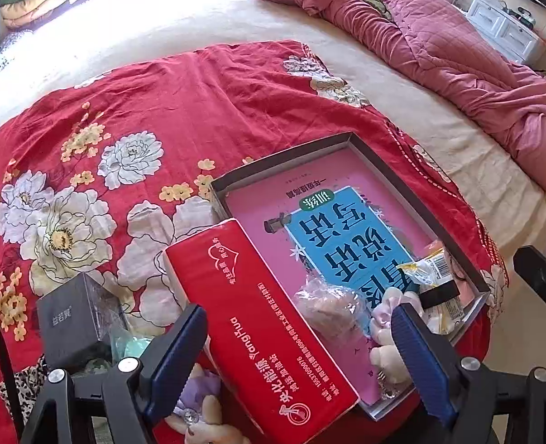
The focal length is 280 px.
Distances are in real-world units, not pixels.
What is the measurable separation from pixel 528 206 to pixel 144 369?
665mm

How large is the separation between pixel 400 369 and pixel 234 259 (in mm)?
176

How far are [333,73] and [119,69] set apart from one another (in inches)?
18.27

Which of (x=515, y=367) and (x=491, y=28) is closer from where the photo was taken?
(x=515, y=367)

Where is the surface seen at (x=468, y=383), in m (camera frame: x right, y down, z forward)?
(0.056, 0.047, 0.056)

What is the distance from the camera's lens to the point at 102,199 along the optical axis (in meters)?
0.317

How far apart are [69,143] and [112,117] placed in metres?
0.088

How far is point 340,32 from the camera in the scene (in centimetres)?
69.5

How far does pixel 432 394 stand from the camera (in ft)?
0.213

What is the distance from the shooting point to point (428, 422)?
8.46 inches

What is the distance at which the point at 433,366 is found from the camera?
0.224ft

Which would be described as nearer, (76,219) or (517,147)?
(76,219)

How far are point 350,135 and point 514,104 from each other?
1.738ft

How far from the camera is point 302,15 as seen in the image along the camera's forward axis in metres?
0.751

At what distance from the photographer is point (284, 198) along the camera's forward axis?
335 millimetres

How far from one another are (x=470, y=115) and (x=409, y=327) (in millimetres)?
675

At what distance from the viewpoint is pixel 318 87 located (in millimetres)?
484

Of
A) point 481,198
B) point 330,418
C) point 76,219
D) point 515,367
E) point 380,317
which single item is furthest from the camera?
point 515,367

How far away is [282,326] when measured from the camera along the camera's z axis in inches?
7.25

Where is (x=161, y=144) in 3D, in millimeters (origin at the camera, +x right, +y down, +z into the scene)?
(-164, -113, 374)

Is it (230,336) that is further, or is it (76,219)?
(76,219)

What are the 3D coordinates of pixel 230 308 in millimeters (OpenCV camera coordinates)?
(-30, 59, 185)

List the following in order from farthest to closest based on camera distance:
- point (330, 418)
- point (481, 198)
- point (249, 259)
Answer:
1. point (481, 198)
2. point (249, 259)
3. point (330, 418)
